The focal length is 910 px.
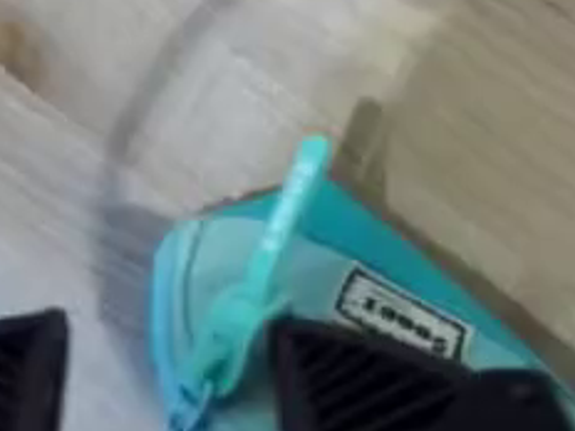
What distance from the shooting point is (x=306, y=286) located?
0.232m

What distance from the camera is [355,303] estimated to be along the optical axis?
233 mm

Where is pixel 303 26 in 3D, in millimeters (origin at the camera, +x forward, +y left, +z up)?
(257, -4, 52)

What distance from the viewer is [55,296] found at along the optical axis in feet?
0.928

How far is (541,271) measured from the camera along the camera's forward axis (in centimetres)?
26.3

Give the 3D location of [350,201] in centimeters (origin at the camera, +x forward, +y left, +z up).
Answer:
(25.0, -1.6, 0.3)

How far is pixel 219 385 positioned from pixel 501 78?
0.120m

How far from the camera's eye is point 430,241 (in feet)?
0.869

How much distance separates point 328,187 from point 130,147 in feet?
0.204

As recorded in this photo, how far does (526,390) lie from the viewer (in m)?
0.151

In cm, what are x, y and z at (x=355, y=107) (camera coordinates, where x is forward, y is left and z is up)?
(26.0, -1.8, 3.0)

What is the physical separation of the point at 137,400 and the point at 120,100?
0.096 metres

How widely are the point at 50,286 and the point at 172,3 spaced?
9.6cm

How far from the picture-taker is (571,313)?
26.4 centimetres

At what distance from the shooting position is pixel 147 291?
27.8cm

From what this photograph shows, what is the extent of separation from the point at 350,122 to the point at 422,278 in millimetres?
48

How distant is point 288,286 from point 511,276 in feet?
0.229

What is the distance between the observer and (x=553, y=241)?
0.261 metres
